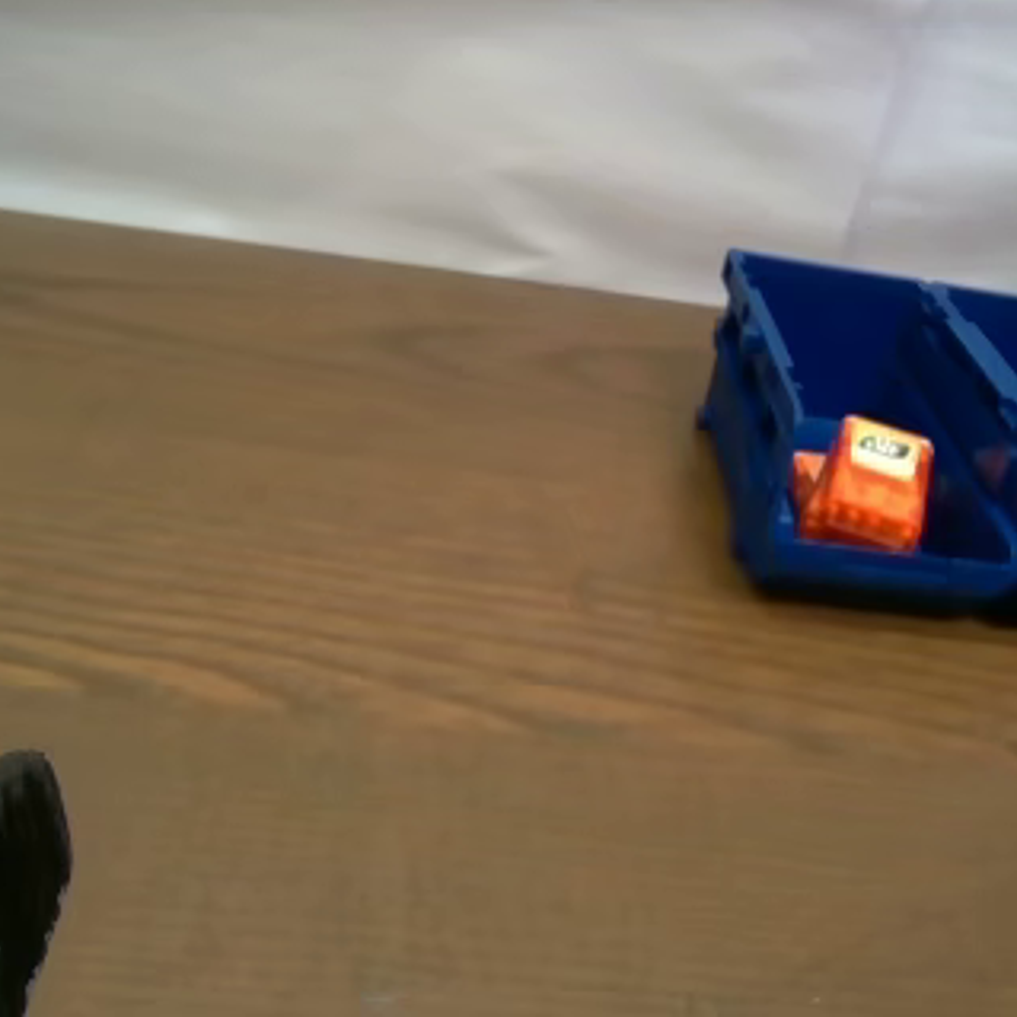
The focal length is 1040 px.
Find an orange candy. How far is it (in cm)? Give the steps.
Pixel: (865, 508)
Edges: (820, 475), (930, 494)
Apparent span = sqrt((930 - 820)^2 + (494 - 475)^2) = 112 px
Actual span ≈ 4.2 cm
Depth = focal length * actual span / apparent span = 1040 * 4.2 / 112 = 39.0 cm
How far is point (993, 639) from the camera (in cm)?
39.8
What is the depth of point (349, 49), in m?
0.540
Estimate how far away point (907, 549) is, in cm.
38.8
